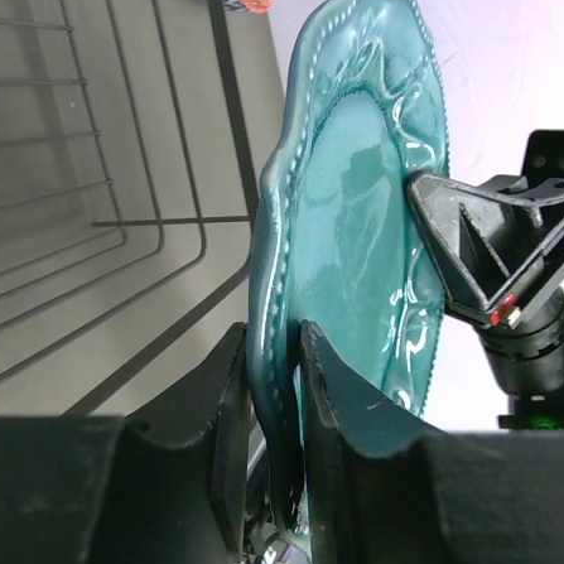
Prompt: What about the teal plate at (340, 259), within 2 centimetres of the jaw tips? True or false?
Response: false

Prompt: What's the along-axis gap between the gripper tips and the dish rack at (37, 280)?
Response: about 9.6 centimetres

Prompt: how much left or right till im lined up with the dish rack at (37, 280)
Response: 13.9 centimetres to the left

